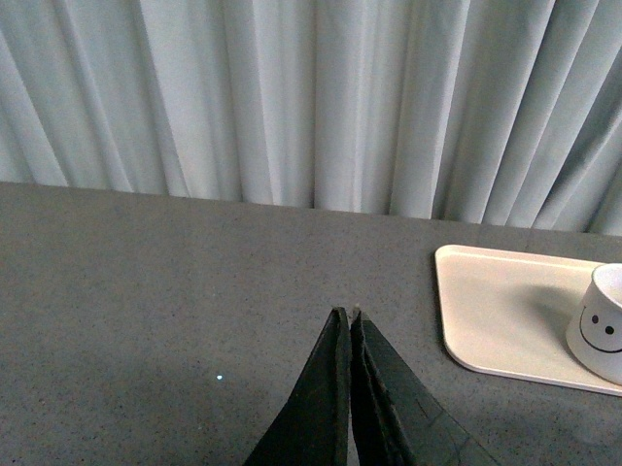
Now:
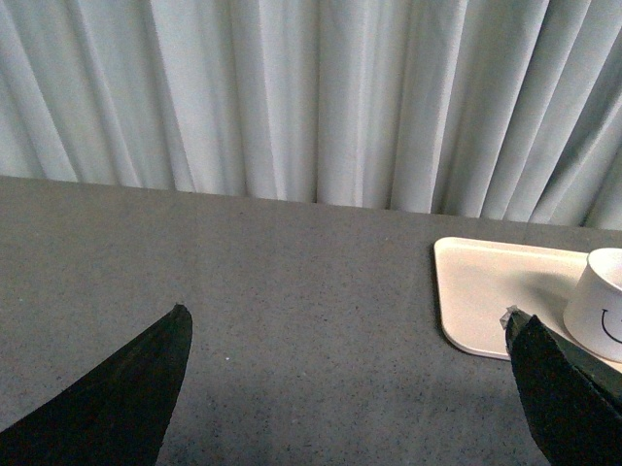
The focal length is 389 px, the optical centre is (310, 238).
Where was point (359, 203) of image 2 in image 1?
[357, 208]
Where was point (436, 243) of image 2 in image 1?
[437, 251]
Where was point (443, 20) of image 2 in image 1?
[445, 20]
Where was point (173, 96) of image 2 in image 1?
[165, 98]
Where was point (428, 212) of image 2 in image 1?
[428, 217]
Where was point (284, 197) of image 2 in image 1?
[280, 202]
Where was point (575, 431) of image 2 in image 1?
on the gripper
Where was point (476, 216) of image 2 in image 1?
[478, 221]
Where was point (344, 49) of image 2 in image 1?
[342, 49]
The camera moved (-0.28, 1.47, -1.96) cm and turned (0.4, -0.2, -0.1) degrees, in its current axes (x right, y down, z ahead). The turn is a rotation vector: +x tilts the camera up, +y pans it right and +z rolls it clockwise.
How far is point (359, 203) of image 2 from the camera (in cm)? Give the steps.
Match in image 1: (357, 208)
Lens distortion: small
Without the rotation = (357, 208) rotated by (-0.4, 0.2, 0.1) degrees = (358, 211)
Disparity in y = 211 - 203 = 8 px, too small to triangulate
Depth by eye: about 71.4 cm
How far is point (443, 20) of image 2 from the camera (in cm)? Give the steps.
Match in image 1: (445, 20)
Lens distortion: small
Without the rotation = (445, 20) rotated by (-0.4, 0.2, 0.1) degrees = (446, 24)
Disparity in y = 24 - 20 = 4 px, too small to triangulate
Depth by eye: about 51.0 cm
